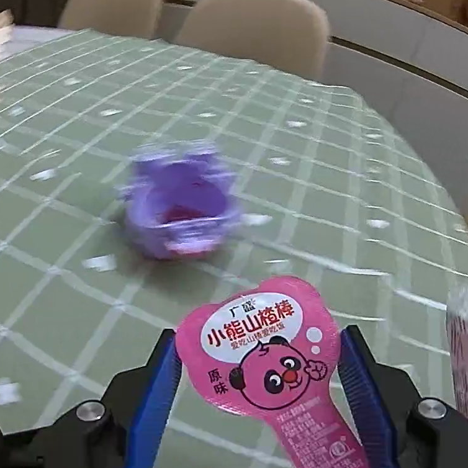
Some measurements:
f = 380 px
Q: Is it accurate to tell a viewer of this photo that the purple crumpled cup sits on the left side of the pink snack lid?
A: Yes
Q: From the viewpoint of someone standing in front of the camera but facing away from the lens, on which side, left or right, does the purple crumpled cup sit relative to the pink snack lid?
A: Left
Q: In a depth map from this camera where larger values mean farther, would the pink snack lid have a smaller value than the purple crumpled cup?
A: Yes
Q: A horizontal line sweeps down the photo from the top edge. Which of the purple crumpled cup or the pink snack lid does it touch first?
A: The purple crumpled cup
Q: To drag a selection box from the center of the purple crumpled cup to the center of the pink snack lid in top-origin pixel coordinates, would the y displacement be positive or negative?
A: Positive
